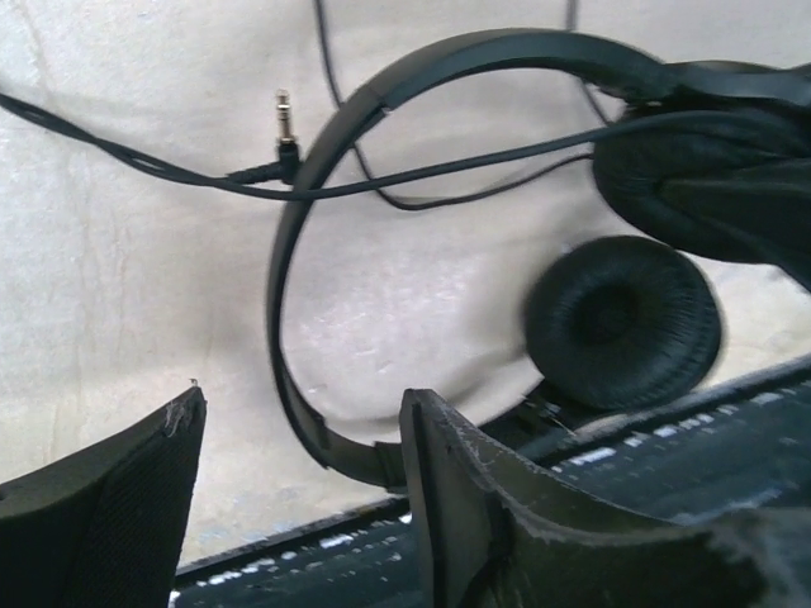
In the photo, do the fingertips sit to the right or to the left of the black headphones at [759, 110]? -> left
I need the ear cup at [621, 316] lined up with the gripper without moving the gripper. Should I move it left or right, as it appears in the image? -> left
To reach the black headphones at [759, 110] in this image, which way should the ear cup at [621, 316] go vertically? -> up
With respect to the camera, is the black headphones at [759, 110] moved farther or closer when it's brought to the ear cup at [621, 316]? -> farther
